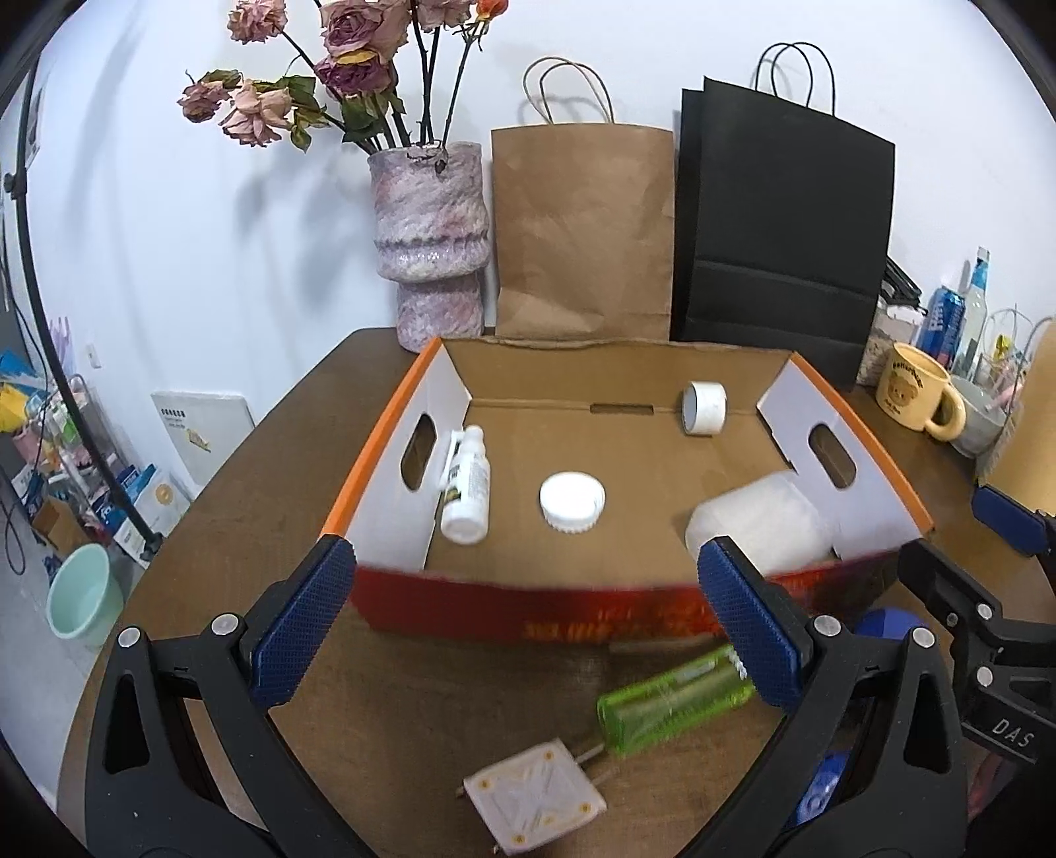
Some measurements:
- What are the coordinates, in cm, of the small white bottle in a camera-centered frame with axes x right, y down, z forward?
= (-3.6, 5.7, 22.8)
